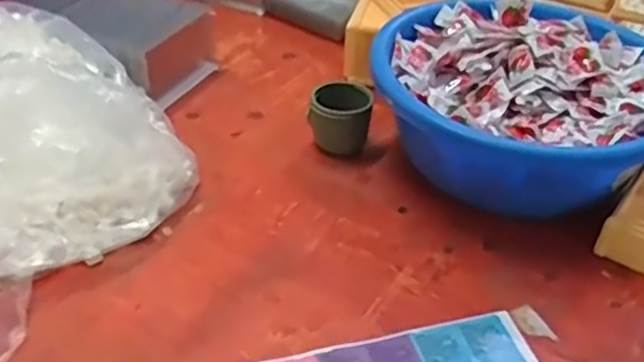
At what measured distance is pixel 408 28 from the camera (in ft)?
2.51

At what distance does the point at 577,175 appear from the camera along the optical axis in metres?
0.60

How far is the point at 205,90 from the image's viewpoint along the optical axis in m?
0.84

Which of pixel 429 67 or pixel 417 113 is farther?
pixel 429 67

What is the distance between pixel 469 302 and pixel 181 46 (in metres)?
0.48

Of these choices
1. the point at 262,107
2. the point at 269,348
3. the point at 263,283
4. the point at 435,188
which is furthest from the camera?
the point at 262,107

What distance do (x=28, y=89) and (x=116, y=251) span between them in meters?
0.17

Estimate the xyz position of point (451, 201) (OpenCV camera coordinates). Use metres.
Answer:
(0.132, 0.021, 0.692)

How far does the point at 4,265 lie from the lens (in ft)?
1.86

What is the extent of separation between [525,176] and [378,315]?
18.3cm

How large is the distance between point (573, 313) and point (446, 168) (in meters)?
0.18

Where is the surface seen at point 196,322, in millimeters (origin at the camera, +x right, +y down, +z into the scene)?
(-100, 114, 559)

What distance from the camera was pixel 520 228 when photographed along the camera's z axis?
0.66 metres

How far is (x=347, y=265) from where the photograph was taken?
0.62 metres

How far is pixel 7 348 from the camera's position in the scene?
54.0 cm

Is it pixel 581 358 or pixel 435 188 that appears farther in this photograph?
pixel 435 188

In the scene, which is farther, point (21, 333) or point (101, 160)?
point (101, 160)

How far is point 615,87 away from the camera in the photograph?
69.7cm

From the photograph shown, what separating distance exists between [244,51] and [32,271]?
1.493 ft

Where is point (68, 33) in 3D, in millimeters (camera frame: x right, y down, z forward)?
(-272, -159, 773)

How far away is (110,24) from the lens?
2.877 ft

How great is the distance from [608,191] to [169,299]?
1.378 feet

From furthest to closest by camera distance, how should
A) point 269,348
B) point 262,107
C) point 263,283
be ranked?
1. point 262,107
2. point 263,283
3. point 269,348
